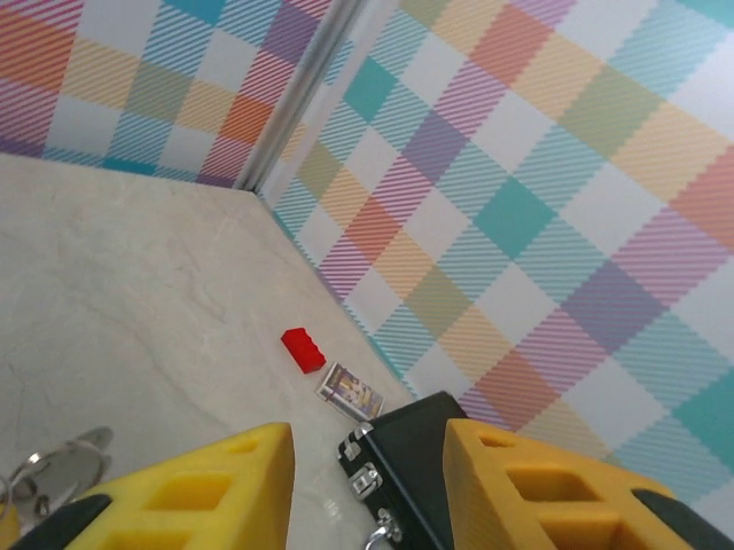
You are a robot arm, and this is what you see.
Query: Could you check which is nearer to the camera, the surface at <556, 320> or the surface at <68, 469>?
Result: the surface at <68, 469>
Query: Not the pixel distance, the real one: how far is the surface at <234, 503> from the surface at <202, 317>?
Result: 21.6 inches
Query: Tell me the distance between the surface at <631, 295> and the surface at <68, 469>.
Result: 24.4 inches
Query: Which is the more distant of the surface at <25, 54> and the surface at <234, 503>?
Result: the surface at <25, 54>
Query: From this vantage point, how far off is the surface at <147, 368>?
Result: 18.7 inches
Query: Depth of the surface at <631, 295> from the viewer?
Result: 21.9 inches
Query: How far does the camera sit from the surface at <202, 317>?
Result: 22.7 inches
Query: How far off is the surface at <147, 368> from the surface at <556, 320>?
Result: 20.2 inches
